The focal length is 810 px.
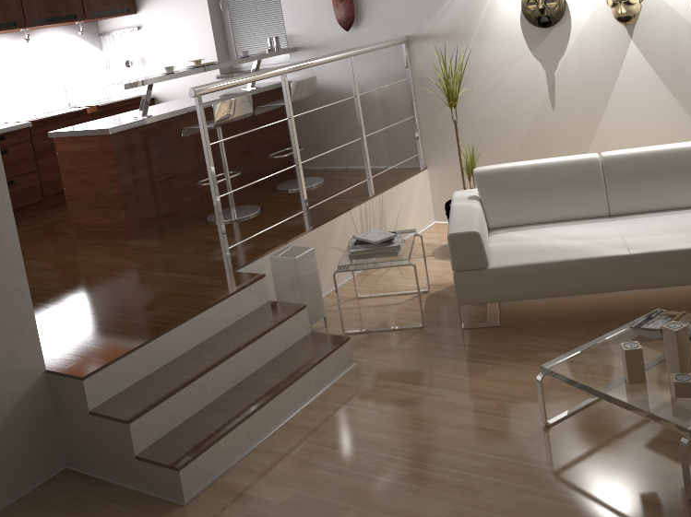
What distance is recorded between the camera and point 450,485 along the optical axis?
3228mm

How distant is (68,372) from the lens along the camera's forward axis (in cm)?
362

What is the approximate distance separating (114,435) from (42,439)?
405 mm

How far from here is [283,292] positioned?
185 inches

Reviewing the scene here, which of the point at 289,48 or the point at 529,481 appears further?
the point at 289,48

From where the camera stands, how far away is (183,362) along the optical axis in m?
3.91

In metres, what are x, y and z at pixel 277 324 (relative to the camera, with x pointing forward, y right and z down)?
(4.18, -0.34, 0.32)

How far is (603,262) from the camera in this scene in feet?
13.5

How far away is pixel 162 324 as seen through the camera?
13.1 ft

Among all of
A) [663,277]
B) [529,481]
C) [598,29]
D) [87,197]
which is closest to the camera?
[529,481]

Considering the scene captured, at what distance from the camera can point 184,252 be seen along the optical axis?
5.11 meters

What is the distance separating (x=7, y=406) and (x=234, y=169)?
125 inches

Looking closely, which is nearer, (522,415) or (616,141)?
(522,415)

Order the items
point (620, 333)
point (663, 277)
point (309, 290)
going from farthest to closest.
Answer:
point (309, 290) > point (663, 277) > point (620, 333)

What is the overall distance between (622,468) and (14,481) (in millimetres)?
2441

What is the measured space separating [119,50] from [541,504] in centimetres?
638

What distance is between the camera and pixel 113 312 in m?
4.26

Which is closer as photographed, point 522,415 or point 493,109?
point 522,415

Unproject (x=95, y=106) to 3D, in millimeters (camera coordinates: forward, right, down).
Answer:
(7374, -2322, -1392)

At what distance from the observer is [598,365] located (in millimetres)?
3356

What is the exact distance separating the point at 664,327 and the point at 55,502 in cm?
253

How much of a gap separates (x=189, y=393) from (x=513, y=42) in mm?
3374

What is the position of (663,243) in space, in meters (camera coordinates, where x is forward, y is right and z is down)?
(4.10, 1.59, -0.08)
